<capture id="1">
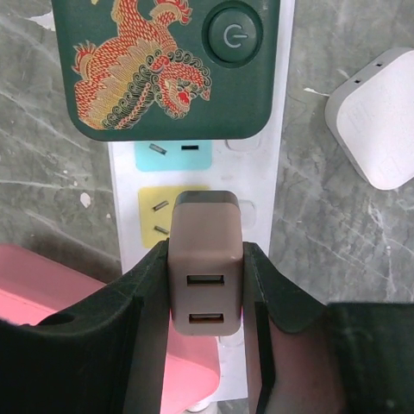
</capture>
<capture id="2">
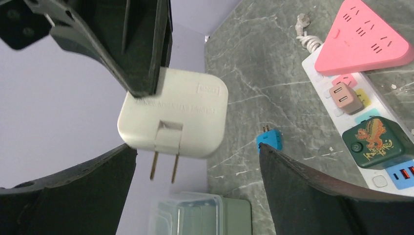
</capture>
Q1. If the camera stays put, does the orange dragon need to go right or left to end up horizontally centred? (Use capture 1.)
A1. right

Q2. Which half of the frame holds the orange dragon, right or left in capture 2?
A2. right

